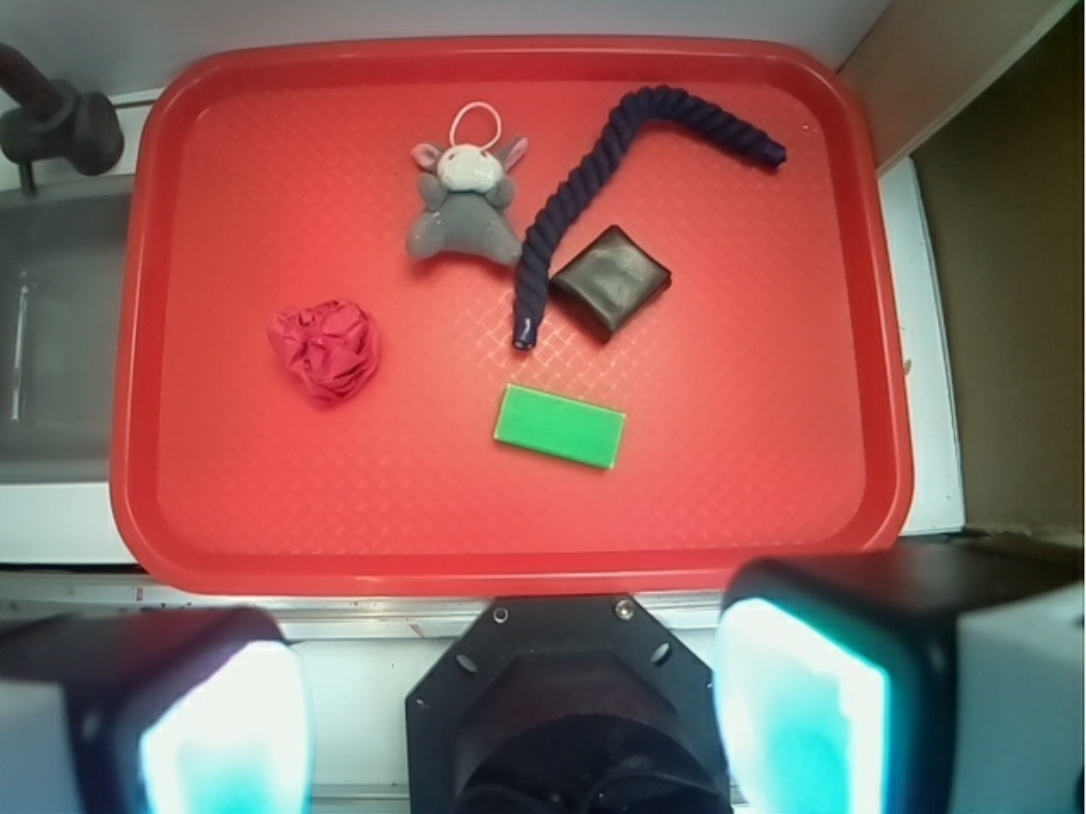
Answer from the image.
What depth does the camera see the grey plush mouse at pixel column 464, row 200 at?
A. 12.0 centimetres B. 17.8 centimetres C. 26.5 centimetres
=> C. 26.5 centimetres
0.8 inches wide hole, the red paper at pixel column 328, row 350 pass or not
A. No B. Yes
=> A. No
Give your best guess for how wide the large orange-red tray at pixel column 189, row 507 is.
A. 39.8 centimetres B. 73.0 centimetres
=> A. 39.8 centimetres
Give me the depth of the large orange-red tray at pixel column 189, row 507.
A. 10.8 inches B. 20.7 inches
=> A. 10.8 inches
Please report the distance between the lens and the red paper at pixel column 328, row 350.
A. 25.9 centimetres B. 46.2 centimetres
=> A. 25.9 centimetres
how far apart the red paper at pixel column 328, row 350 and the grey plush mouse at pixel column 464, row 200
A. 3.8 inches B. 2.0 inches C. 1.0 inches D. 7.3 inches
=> A. 3.8 inches
